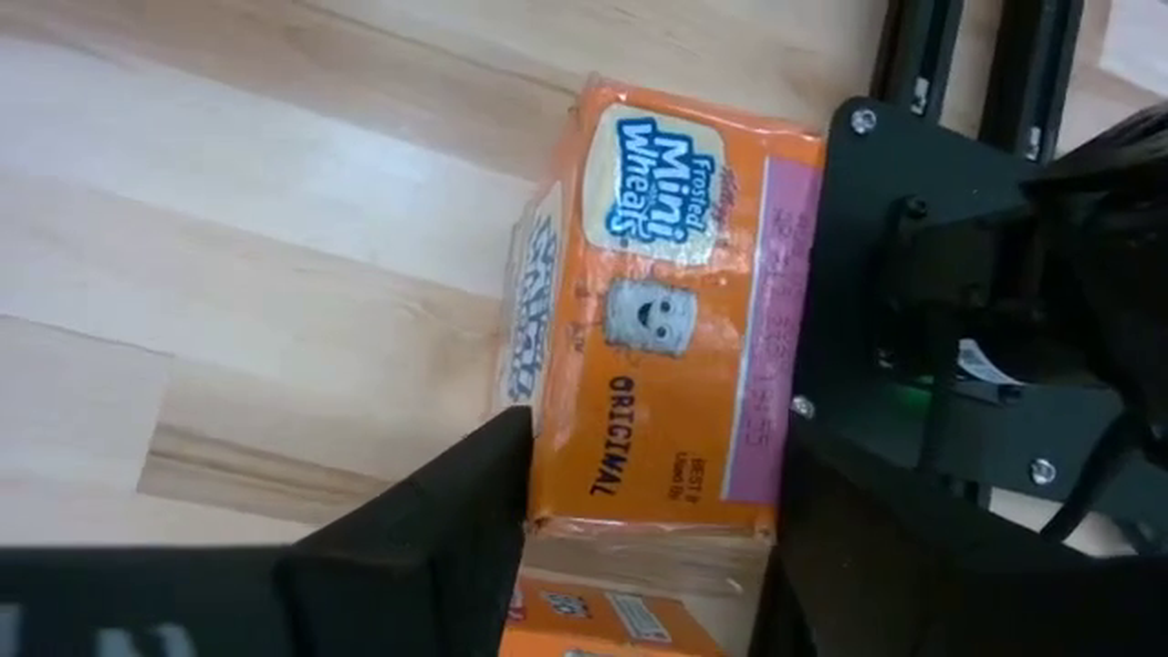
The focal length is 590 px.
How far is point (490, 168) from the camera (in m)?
0.209
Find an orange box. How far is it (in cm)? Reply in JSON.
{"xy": [667, 227], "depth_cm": 8.5}
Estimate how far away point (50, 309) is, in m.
0.178
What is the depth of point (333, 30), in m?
0.196
